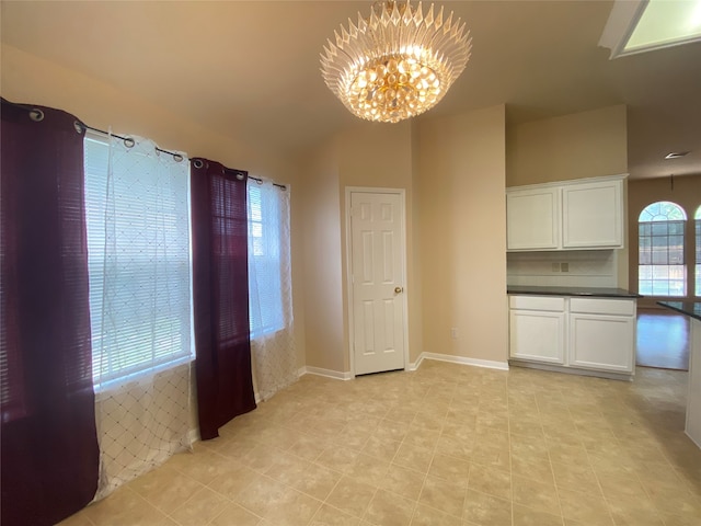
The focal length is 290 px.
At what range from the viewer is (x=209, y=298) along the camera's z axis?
2168mm

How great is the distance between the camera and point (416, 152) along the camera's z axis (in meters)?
3.41

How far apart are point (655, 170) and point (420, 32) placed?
7489mm

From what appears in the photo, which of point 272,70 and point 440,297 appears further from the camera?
point 440,297

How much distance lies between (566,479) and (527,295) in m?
1.87

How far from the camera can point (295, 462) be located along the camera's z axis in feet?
6.16

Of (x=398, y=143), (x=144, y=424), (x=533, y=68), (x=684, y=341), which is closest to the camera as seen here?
(x=144, y=424)

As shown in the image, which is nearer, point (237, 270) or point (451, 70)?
point (451, 70)

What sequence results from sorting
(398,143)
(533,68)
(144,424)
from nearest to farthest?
(144,424) → (533,68) → (398,143)

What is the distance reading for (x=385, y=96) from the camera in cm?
140

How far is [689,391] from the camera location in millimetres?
2072

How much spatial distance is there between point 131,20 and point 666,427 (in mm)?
4300

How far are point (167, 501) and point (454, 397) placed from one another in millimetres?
2238

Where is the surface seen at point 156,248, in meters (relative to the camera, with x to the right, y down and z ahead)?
(-1.27, -0.10, 1.87)

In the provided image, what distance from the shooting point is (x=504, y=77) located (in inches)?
99.4

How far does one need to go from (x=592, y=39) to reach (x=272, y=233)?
2.95m

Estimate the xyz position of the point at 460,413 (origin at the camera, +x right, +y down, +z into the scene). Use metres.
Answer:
(0.91, 1.25, 2.37)

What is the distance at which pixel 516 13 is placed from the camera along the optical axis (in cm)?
181

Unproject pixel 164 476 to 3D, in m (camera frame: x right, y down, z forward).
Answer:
(-1.17, 1.34, 1.80)

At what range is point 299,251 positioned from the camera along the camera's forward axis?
3.31 m

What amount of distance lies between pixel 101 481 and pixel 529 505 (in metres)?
2.36

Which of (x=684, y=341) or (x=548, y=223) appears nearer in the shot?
(x=548, y=223)

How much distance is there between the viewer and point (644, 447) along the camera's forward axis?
1.90 meters
